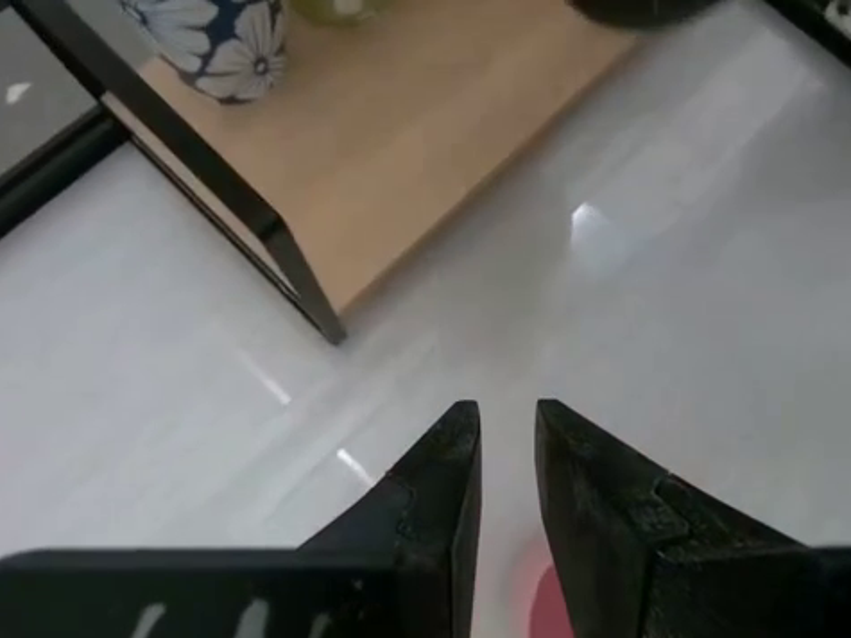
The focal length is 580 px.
Would a straight-line move of 26 inches from the gripper's fingertips be too short to reach the wooden board located at 418,95? Write 1 for yes and 0 for no.
0
Which side of the flowered mug located at 219,36 is the wooden board located at 418,95 on in the image, left or right?
right
fingertips past the flowered mug located at 219,36 after moving the gripper 20 inches forward? Write 1 for yes and 0 for no.
1
